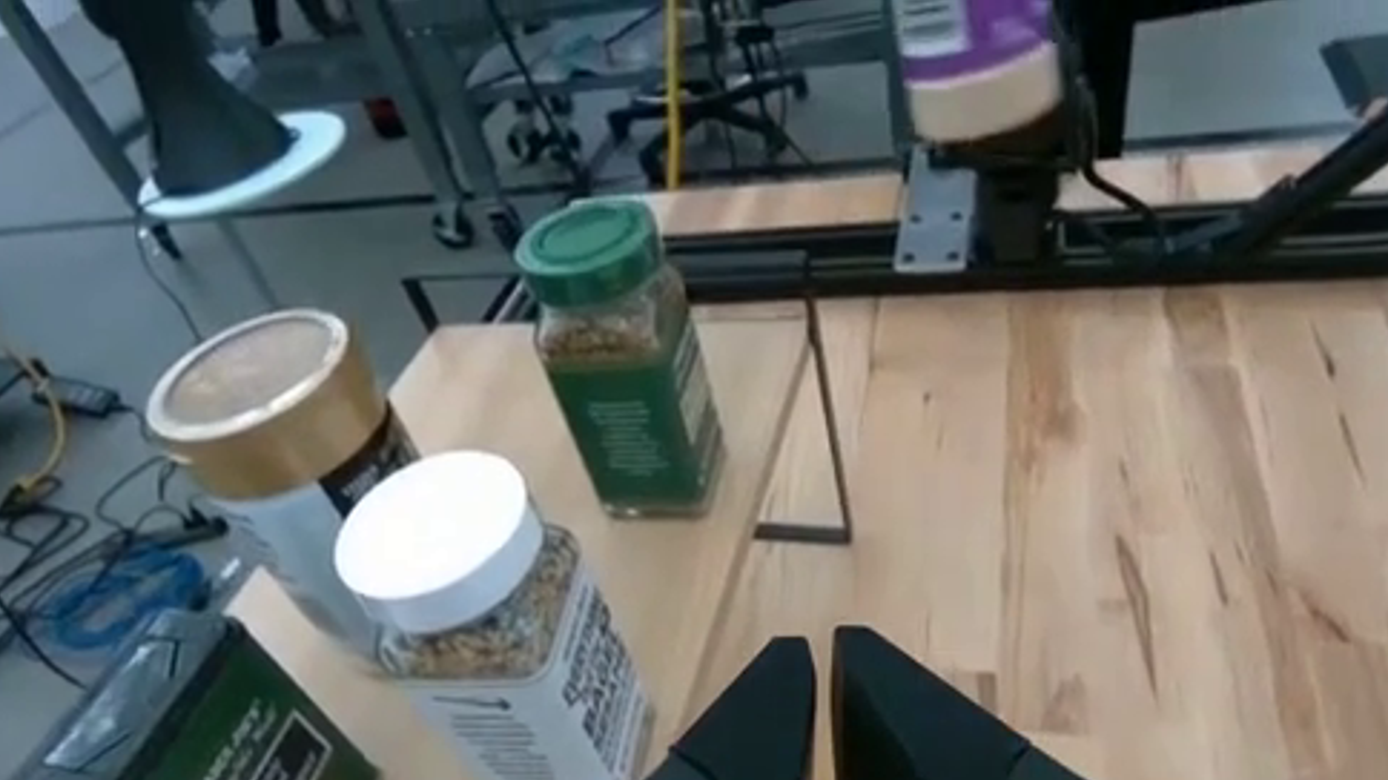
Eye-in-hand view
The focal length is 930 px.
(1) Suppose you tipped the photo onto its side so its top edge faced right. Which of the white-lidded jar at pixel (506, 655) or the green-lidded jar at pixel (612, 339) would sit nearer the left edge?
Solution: the white-lidded jar
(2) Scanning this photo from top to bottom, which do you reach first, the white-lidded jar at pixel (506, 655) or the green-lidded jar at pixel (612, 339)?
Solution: the green-lidded jar
